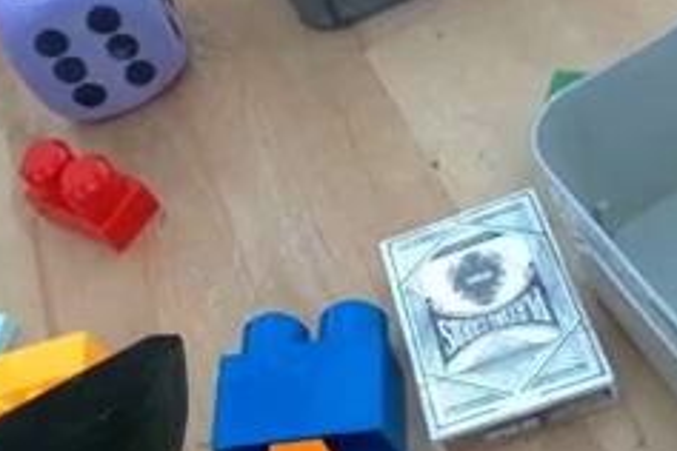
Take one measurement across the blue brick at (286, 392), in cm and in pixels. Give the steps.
Real span ≈ 6.7 cm
Edges: (218, 401), (402, 378)
Span in pixels = √((402 − 218)² + (401 − 378)²) = 185 px
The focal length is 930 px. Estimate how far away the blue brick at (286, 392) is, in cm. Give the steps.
Distance = focal length × real span ÷ span in pixels = 930 × 6.7 ÷ 185 = 33.7 cm
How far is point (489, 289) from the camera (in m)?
0.343
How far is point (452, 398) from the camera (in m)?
0.321
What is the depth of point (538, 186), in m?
0.390
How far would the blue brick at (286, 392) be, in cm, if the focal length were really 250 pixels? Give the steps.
Distance = focal length × real span ÷ span in pixels = 250 × 6.7 ÷ 185 = 9.1 cm
